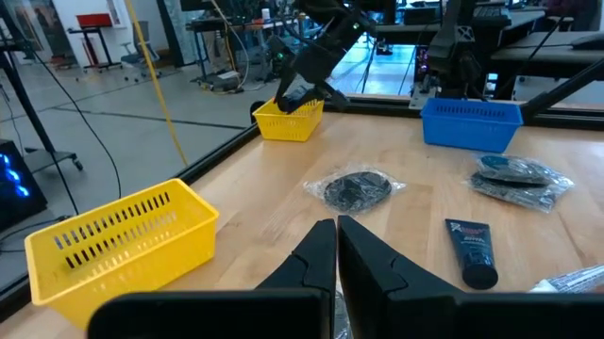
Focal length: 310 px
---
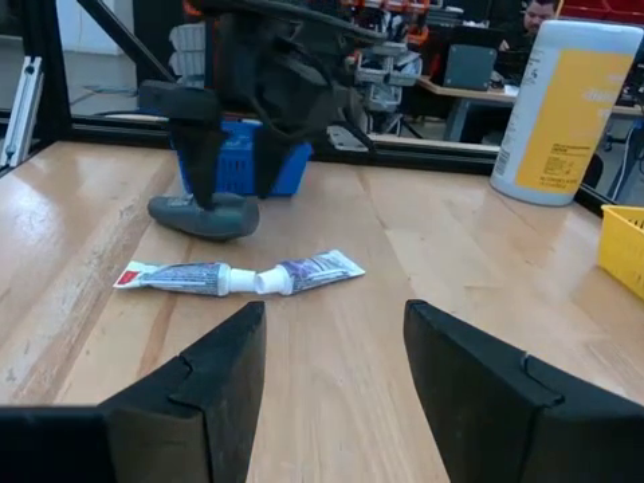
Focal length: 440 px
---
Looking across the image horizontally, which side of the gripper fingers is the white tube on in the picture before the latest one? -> right
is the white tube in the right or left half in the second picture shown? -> left
